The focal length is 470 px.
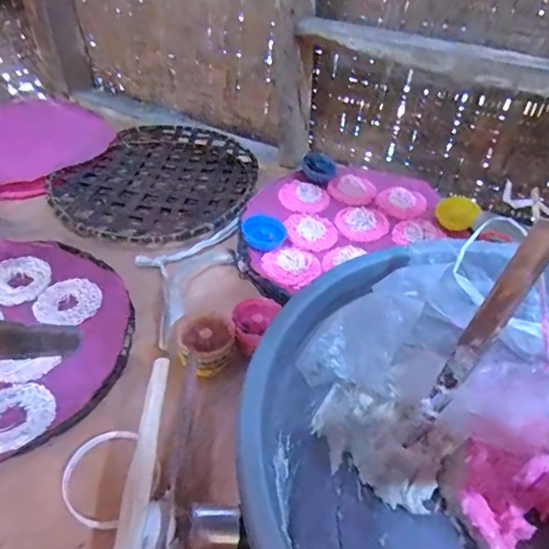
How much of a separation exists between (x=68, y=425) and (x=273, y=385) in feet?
0.831

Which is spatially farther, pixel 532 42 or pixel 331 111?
pixel 331 111

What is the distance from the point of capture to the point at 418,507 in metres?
0.426

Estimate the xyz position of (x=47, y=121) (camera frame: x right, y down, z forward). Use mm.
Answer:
(-546, -369, 1120)

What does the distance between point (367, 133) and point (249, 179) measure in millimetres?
303

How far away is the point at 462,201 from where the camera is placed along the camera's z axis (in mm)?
704

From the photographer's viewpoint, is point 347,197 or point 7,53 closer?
point 347,197

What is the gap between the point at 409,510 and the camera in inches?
16.76

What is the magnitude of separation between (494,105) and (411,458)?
2.187 ft

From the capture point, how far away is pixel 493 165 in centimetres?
86.5

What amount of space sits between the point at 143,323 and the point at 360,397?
0.277m

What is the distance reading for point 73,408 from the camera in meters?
0.484

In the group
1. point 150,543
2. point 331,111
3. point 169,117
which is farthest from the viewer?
point 169,117

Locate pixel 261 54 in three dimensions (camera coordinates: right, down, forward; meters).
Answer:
(-0.029, -0.484, 1.022)

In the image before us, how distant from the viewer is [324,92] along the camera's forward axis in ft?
3.297

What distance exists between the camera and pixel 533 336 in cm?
42.9

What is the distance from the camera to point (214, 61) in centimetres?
108.2

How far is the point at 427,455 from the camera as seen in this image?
432mm

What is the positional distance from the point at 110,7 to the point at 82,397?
1.024m

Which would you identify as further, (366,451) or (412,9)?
(412,9)

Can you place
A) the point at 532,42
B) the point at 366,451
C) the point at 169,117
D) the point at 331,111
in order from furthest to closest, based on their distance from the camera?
the point at 169,117
the point at 331,111
the point at 532,42
the point at 366,451

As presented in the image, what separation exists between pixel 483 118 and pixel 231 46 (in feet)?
1.850

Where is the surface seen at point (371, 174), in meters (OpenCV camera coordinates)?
(0.164, -0.168, 0.786)
